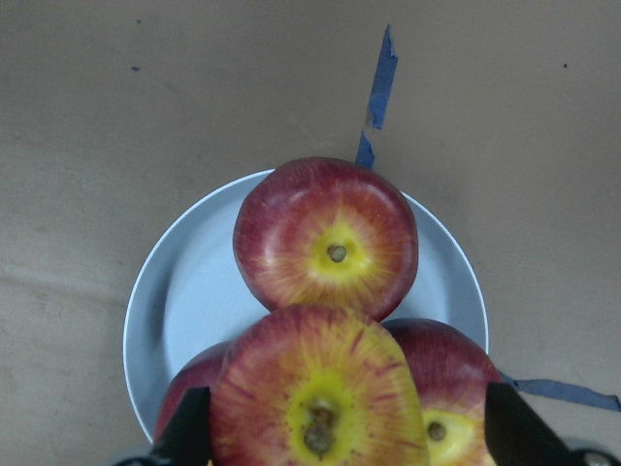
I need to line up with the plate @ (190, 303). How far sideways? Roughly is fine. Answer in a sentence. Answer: The side offset from the fingertips to the plate works out to 8 cm to the left.
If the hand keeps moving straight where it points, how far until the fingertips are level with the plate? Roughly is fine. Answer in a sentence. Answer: The approach depth from the fingertips to the plate is about 8 cm.
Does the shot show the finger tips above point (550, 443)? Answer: Yes.
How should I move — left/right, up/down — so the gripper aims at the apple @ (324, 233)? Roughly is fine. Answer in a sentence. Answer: The horizontal and vertical correction to target the apple @ (324, 233) is 1 cm to the left and 6 cm up.
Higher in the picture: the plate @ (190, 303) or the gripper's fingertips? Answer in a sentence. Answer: In the picture, the plate @ (190, 303) appears higher than the gripper's fingertips.
